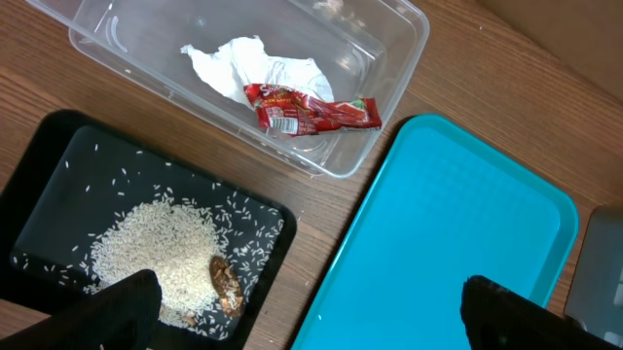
Depth-wise, along the approach, the black tray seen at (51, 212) lies in front of the fingers by 8 in.
Depth-wise, along the approach, the rice seen at (163, 241) lies in front of the fingers by 8 in.
The black tray lies to the gripper's left.
The horizontal offset in the image from the tool tip to the rice seen at (163, 241) is 7 in to the left.
